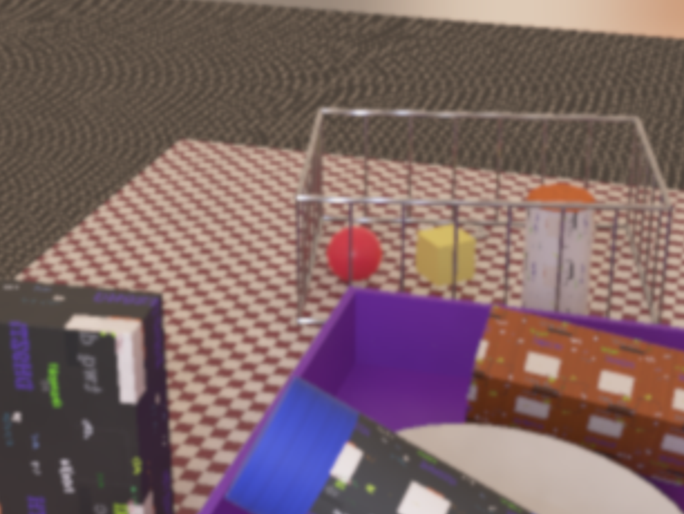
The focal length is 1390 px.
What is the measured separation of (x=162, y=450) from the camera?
92.3 cm

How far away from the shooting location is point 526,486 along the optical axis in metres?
0.979

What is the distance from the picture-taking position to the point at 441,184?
167.6cm

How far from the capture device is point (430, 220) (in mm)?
1559

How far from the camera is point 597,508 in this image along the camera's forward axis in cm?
96.2

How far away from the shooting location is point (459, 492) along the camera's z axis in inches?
29.40

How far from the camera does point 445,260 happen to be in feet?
4.619

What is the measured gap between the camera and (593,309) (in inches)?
53.86

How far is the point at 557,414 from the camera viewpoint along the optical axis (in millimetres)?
1056
